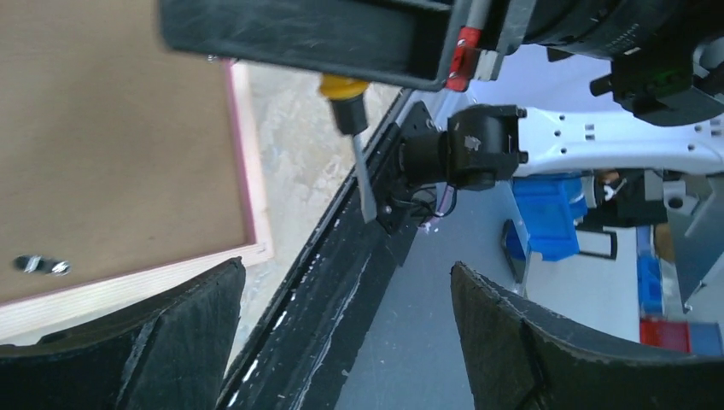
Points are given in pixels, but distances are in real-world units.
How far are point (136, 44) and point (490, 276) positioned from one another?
65.3cm

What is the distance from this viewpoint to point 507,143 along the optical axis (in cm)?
38.0

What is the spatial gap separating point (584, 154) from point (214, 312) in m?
0.380

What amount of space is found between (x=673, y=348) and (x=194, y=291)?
2941 mm

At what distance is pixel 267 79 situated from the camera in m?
0.318

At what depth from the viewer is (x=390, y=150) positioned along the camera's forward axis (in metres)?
0.453

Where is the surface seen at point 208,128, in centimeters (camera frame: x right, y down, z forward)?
(-11.4, -5.7, 26.2)

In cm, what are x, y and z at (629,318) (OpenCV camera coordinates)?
(165.1, 69.1, 228.4)

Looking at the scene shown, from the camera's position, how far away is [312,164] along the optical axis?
13.98 inches

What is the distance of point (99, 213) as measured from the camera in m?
0.207

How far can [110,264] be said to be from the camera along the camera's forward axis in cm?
21.2

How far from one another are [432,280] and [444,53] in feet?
1.463

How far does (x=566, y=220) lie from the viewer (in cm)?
83.6

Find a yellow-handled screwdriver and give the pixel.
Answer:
(360, 175)

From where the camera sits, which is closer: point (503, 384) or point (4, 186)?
point (503, 384)

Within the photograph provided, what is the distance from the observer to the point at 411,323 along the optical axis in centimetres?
47.8

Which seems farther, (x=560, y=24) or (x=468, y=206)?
(x=468, y=206)

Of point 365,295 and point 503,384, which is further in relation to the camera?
point 365,295
